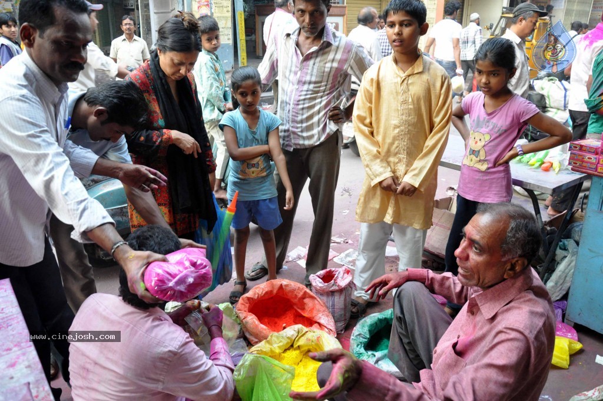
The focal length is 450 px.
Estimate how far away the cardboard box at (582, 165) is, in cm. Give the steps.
Opposite edges: (568, 162), (596, 167)
Real span ≈ 18.6 cm
Span in the image = √((596 − 568)² + (167 − 162)²) = 28 px
Depth = focal length × real span ÷ span in the image = 450 × 18.6 ÷ 28 = 298.9 cm
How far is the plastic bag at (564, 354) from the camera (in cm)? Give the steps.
Opposite edges: (569, 338), (562, 368)
Real span ≈ 19.8 cm
Span in the image = √((569 − 562)² + (368 − 338)²) = 31 px
Depth = focal length × real span ÷ span in the image = 450 × 19.8 ÷ 31 = 287.4 cm
